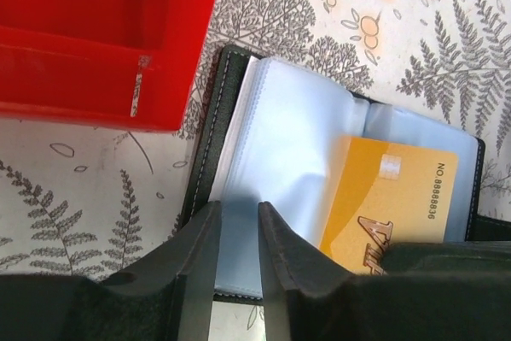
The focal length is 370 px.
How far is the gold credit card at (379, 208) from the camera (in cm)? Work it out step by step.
Actual size ≈ 5.3 cm
Edges: (326, 199), (445, 220)
Apparent size = √((445 - 326)² + (220 - 199)²) = 121 px
Depth = focal length · actual size / apparent size = 370 · 5.3 / 121 = 16.2 cm
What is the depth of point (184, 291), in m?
0.07
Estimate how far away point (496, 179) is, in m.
0.21
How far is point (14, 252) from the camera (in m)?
0.13
